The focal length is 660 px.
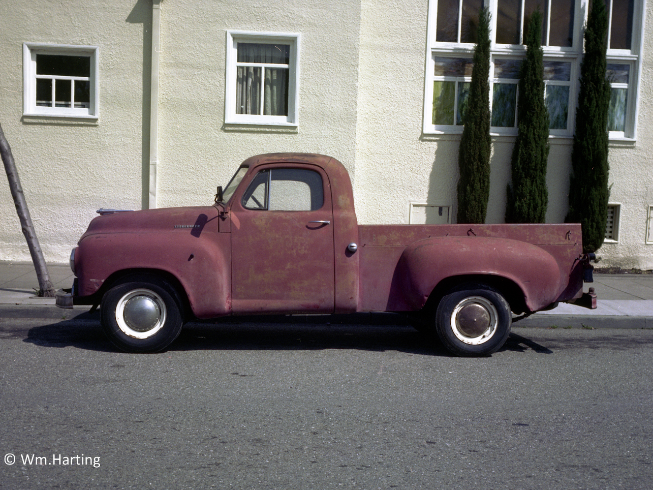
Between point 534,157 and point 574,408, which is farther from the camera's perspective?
point 534,157

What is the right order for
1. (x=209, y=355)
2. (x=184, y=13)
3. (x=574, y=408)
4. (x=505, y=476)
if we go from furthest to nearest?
(x=184, y=13) → (x=209, y=355) → (x=574, y=408) → (x=505, y=476)

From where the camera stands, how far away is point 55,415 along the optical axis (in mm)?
4546

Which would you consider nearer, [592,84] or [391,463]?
[391,463]

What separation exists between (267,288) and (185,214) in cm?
106

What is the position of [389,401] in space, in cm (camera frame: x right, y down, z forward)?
(48, 120, 506)

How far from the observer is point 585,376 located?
19.3 feet

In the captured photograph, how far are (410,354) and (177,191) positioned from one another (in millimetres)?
6233

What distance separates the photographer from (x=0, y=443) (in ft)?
13.2

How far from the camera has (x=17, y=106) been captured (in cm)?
1114

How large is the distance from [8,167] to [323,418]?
6.00m

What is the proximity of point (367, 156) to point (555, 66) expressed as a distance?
152 inches

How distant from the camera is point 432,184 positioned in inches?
475

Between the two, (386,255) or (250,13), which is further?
(250,13)

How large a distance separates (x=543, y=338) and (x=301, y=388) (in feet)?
11.4

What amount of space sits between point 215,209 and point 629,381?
405cm

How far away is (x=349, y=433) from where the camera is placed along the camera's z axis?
14.3 ft

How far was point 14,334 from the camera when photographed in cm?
701

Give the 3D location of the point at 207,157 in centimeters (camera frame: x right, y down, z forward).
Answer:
(-206, -151, 1137)

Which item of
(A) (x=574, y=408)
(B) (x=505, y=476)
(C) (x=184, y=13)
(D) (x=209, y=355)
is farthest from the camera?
(C) (x=184, y=13)

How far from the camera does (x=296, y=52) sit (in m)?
11.3

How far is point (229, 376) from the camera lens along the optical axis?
18.5 feet

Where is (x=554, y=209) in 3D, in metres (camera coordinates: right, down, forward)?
(4.24, -0.66, 12.29)
